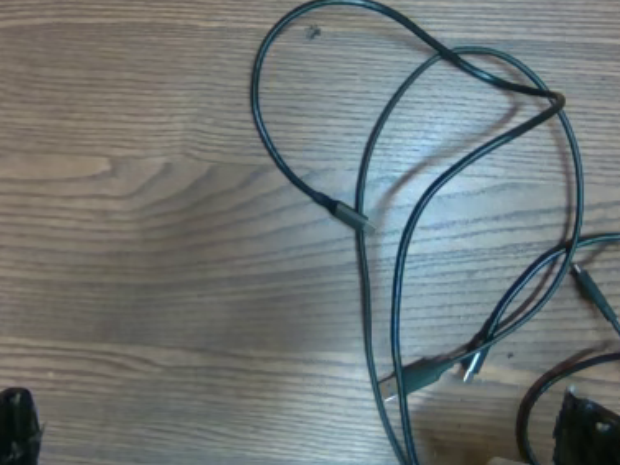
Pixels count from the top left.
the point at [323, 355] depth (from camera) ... 35.3 centimeters
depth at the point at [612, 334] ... 35.3 centimeters
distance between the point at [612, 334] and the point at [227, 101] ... 29.6 centimeters
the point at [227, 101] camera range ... 34.9 centimeters
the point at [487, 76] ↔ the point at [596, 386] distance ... 21.7 centimeters
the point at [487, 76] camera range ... 34.6 centimeters
